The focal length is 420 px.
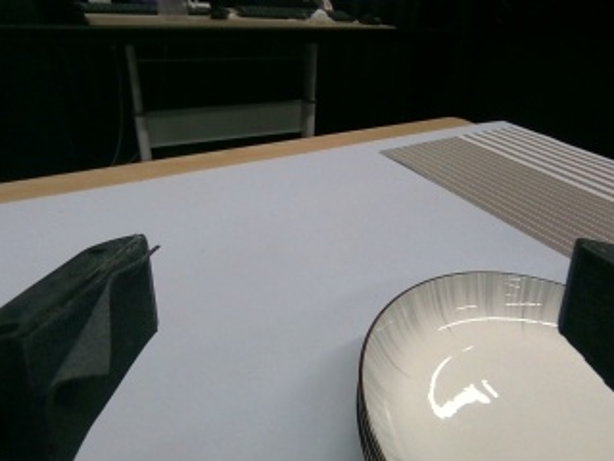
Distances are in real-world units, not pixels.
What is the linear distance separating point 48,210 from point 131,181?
94mm

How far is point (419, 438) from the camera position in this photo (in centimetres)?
20.2

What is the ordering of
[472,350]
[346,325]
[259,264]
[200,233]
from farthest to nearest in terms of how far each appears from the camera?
[200,233] > [259,264] > [346,325] > [472,350]

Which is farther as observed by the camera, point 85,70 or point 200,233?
point 85,70

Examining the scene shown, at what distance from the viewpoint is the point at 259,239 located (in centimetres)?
36.2

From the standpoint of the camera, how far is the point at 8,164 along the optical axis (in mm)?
1505

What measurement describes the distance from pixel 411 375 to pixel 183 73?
1.639 meters

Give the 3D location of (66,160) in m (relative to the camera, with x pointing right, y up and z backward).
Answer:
(-0.875, 0.254, -1.527)

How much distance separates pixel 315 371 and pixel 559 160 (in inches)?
19.25

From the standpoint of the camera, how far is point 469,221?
40.4cm

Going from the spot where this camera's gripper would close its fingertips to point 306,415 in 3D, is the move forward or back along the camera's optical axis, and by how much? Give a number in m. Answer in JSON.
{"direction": "forward", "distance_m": 0.106}

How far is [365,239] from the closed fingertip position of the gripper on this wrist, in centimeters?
25.9

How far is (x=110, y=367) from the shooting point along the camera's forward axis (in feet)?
0.242

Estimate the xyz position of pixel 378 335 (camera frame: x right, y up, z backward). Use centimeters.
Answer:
(3.8, -5.6, -22.1)

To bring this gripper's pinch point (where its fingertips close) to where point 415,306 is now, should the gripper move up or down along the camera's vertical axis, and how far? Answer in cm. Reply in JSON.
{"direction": "down", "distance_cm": 3.7}

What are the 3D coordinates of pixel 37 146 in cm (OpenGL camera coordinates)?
(-95.4, 29.5, -148.7)

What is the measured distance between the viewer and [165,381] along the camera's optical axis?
0.765 ft

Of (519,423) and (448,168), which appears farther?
(448,168)

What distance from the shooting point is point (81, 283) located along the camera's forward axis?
6.9 cm

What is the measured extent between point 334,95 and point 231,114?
1.599ft

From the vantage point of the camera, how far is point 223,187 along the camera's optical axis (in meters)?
0.444

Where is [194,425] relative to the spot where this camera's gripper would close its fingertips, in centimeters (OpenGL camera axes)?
(-6.9, -9.1, -9.8)

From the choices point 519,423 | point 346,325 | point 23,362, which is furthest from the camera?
point 346,325

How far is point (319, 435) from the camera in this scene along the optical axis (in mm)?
210

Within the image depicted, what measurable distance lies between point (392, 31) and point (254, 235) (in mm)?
1242

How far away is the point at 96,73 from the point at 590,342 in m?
1.785
